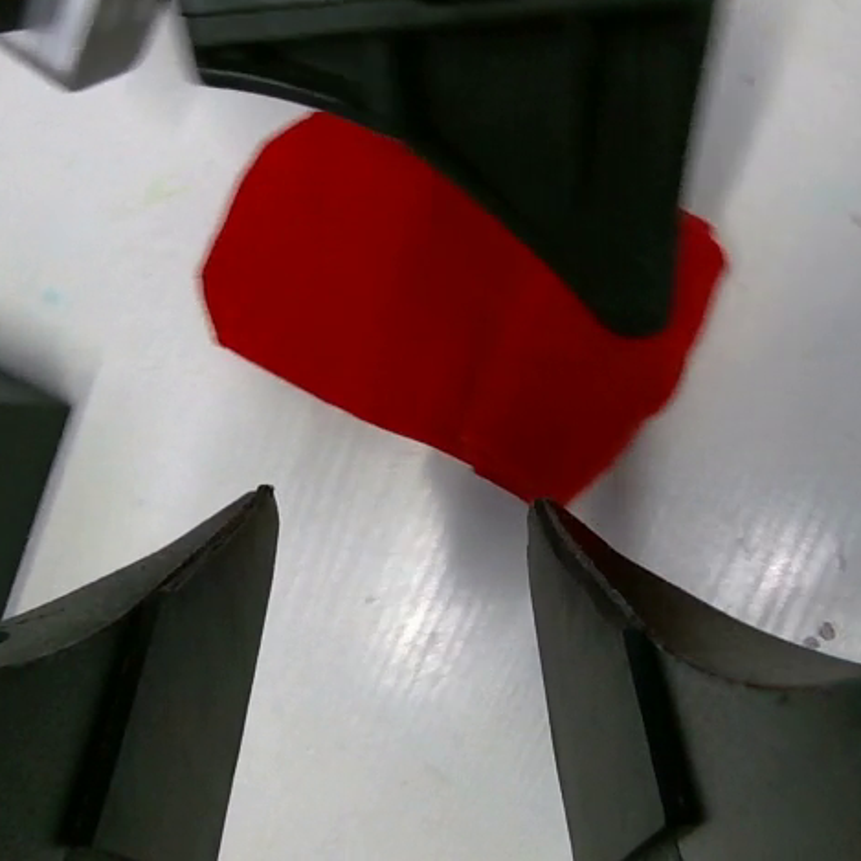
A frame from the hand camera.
[INFO] camera-to-red sock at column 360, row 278 distance (cm): 21.7
[INFO] the red sock lateral side vs the fingertips: left
